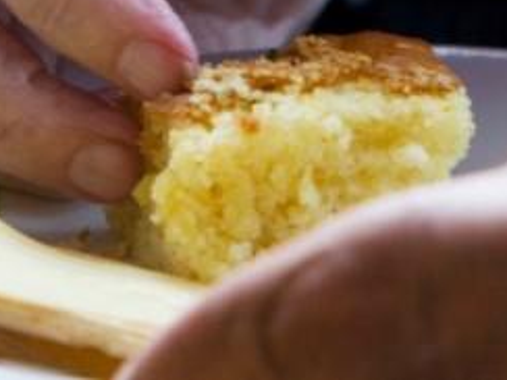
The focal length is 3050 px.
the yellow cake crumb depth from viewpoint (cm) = 48.8
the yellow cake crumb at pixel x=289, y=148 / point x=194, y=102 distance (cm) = 1.7
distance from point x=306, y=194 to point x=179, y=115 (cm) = 2.7
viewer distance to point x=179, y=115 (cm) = 48.0
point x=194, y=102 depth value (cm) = 48.5
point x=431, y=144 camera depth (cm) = 50.4
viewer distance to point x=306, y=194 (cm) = 49.1
